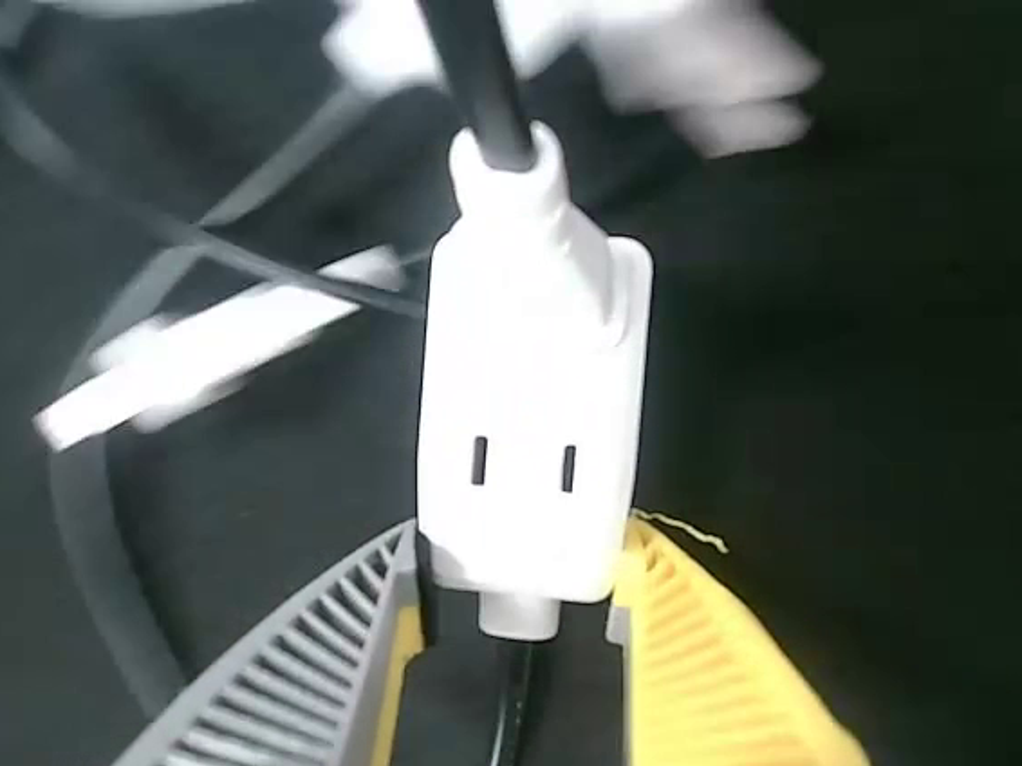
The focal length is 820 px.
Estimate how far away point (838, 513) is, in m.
0.128
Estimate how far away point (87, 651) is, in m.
0.156
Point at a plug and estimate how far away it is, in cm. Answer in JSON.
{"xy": [206, 362], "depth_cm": 14.7}
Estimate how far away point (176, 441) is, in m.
0.149
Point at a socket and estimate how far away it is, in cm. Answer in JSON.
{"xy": [533, 423], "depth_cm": 10.6}
